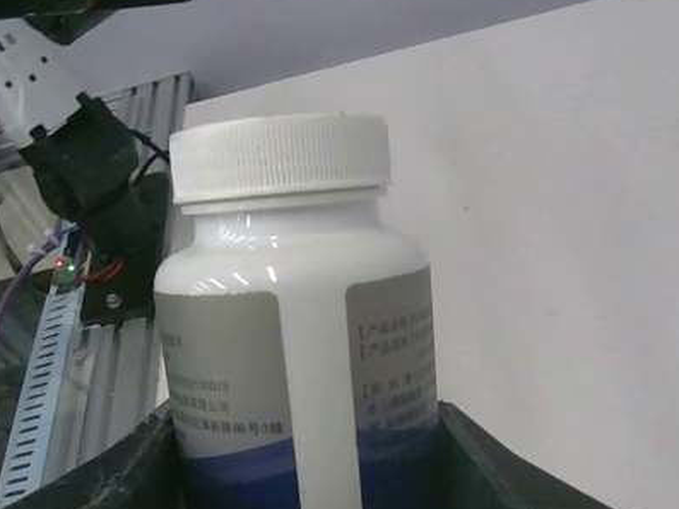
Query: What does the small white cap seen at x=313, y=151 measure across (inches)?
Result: 0.5 inches
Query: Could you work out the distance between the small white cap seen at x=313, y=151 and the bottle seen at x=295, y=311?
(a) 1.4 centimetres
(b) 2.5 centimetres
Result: (b) 2.5 centimetres
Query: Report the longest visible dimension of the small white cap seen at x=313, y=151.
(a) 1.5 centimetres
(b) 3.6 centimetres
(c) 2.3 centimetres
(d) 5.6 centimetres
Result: (b) 3.6 centimetres
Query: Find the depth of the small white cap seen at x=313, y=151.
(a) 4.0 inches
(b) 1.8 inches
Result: (a) 4.0 inches
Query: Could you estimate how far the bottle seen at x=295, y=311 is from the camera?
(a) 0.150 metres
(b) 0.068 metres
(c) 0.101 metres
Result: (c) 0.101 metres
